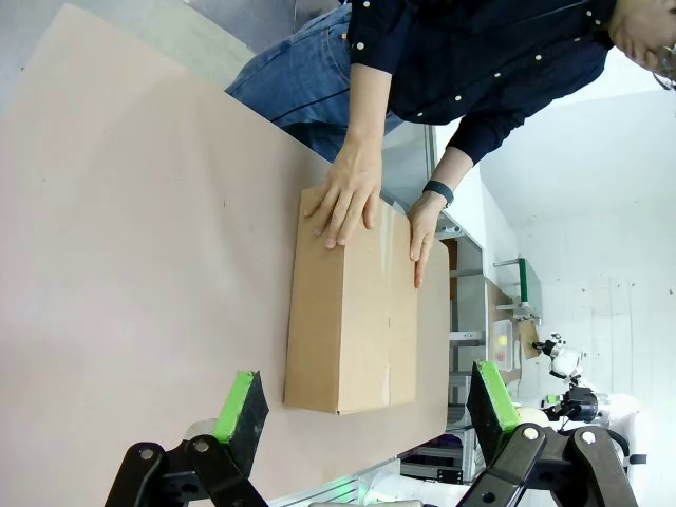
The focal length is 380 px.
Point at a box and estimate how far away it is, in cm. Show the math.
Pixel: (353, 326)
Opposite edges: (348, 412), (362, 223)
Size in the image = √((362 - 348)² + (412 - 223)²) = 190 px
Real size ≈ 28.4 cm
Distance = focal length × real size / size in the image = 380 × 28.4 / 190 = 56.8 cm
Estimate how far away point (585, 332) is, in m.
2.775
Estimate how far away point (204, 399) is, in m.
0.440
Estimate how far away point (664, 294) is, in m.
2.383
